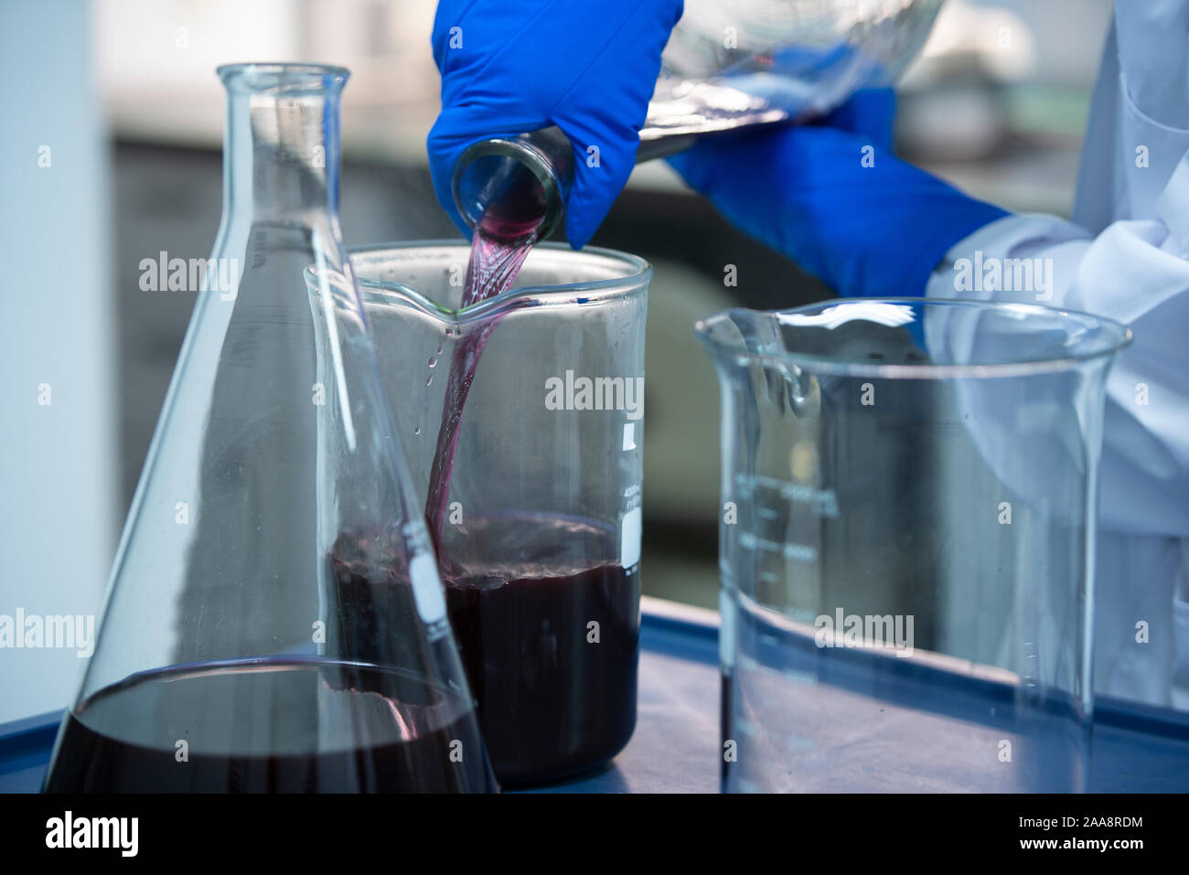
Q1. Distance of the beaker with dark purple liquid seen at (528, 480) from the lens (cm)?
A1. Approximately 58.6 centimeters.

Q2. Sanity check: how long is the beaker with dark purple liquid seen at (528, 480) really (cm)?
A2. Approximately 17.0 centimeters.

